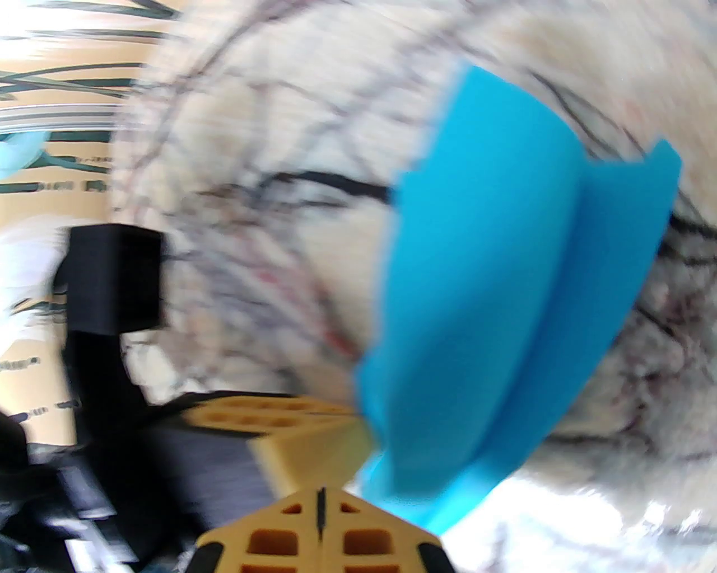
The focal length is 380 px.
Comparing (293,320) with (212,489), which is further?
(293,320)

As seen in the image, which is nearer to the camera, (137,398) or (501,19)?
(501,19)

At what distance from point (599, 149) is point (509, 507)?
0.335ft

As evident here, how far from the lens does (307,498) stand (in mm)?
78

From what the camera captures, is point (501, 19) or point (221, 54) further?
point (221, 54)

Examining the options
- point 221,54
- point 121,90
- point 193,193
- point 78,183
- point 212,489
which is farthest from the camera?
point 78,183

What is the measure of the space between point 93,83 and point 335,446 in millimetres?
561

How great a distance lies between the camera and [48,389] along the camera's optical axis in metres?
0.470

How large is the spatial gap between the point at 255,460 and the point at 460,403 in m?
0.061

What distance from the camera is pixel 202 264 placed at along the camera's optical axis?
226 millimetres

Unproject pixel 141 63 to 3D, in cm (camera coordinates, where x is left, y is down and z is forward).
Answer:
(24.4, -30.2, 38.3)

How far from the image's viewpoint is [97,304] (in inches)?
4.60

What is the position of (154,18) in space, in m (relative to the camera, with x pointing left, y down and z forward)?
(0.184, -0.293, 0.287)

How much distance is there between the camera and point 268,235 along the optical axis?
0.166 metres

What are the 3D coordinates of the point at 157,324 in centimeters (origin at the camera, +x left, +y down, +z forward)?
(7.0, 1.4, 14.6)

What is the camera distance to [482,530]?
95mm

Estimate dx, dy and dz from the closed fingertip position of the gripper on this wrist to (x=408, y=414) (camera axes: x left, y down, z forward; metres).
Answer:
(-0.021, -0.014, 0.009)

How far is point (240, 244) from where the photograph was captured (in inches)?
7.32

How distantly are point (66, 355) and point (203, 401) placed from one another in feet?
0.195

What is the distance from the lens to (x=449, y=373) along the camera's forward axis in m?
0.088

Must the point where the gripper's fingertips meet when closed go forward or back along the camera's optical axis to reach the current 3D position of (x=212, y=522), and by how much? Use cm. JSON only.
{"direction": "forward", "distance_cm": 1.8}

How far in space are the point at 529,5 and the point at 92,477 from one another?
0.619ft

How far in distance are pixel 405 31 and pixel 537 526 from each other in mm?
162

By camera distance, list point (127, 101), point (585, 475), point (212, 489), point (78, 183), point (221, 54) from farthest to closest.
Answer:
point (78, 183) > point (127, 101) > point (221, 54) > point (212, 489) > point (585, 475)

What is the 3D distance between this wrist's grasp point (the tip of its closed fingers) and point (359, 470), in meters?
0.029

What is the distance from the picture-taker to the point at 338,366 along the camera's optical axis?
141mm

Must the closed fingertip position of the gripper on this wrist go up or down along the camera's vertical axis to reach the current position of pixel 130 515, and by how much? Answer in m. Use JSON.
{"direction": "down", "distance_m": 0.027}
